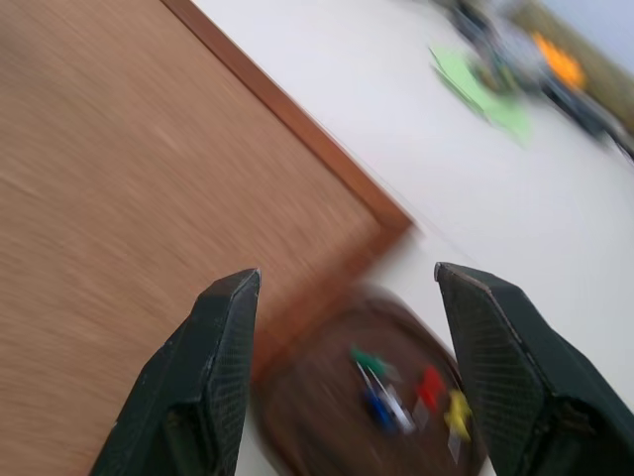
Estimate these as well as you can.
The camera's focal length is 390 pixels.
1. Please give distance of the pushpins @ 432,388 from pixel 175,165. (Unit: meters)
0.147 m
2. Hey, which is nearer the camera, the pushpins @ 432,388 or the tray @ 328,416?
the tray
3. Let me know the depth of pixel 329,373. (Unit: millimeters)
149 mm
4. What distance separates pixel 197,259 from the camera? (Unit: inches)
6.1 in
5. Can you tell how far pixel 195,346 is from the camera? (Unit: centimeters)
6.7 cm
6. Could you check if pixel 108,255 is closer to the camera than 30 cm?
yes
